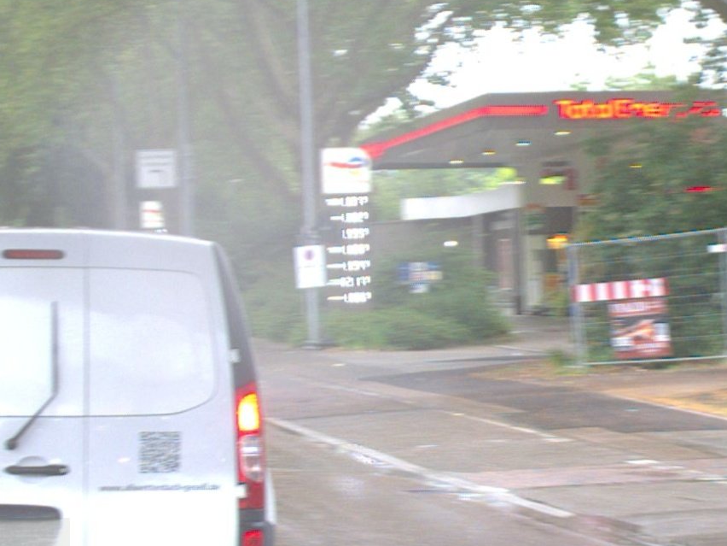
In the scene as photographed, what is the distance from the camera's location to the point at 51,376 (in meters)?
10.4

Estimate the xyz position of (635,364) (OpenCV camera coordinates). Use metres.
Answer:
(4.10, 1.37, 43.93)

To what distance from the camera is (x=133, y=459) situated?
1040 cm

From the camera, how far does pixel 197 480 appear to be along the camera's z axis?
10.4 m

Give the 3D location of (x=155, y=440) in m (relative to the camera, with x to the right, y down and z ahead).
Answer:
(-0.74, 0.59, 10.40)

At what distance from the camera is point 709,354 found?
4298 cm

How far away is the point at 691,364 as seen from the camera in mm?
42658

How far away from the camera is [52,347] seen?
10.4m

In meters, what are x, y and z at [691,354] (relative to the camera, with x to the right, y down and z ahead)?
(4.77, 1.17, 42.39)

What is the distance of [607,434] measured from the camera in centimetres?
3037

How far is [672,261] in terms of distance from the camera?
1712 inches

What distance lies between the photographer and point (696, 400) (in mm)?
35499
